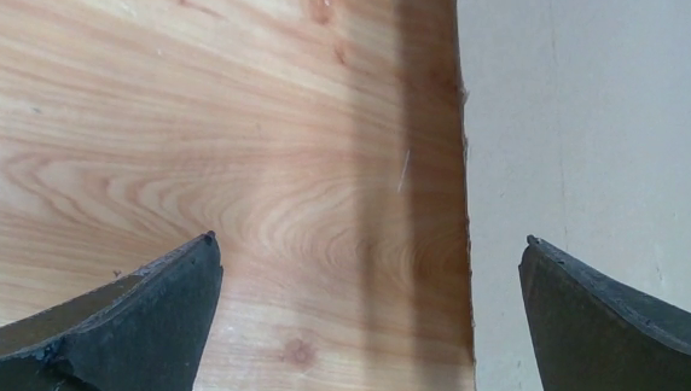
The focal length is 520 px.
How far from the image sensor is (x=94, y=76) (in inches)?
7.87

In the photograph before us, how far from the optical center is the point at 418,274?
0.271 meters

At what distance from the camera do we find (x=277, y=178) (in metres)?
0.235

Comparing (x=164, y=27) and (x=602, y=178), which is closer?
(x=164, y=27)

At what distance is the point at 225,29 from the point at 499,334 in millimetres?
175

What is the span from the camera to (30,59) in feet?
0.623

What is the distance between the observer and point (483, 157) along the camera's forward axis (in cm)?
21.7

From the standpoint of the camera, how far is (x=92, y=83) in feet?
0.654

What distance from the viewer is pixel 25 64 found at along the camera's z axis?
7.44 inches

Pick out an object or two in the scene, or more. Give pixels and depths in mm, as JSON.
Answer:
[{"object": "paper box", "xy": [592, 134], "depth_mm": 255}]

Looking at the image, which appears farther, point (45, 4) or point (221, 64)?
point (221, 64)

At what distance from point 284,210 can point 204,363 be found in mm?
71

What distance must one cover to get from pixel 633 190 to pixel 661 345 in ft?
0.728

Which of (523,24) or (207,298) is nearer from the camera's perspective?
(207,298)

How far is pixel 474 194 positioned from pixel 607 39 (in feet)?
0.427

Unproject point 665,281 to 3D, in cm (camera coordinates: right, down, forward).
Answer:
(17.8, 4.8, 28.0)

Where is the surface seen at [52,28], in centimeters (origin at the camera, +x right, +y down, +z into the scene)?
(-10.6, -6.1, 19.4)

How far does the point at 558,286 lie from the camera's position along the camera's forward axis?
0.386 ft
